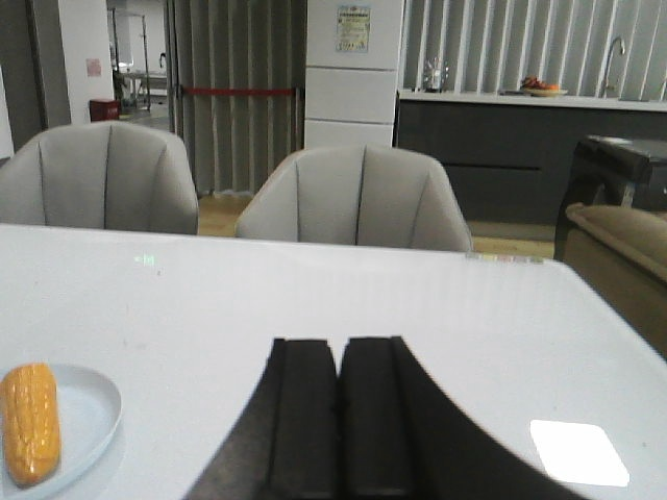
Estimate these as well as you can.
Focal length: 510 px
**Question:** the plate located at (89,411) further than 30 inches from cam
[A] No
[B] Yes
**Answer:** [A] No

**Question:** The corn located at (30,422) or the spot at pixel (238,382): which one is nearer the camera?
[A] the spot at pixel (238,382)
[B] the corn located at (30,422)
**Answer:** [B] the corn located at (30,422)

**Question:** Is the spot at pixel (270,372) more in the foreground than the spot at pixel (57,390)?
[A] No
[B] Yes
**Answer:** [B] Yes

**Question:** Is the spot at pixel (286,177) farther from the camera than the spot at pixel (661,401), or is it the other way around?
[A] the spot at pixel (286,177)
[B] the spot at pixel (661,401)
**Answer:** [A] the spot at pixel (286,177)

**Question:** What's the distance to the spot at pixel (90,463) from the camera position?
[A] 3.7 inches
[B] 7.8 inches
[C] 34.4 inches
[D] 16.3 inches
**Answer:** [D] 16.3 inches

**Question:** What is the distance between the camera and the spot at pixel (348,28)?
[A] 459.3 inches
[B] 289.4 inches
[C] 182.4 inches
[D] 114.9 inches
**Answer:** [D] 114.9 inches

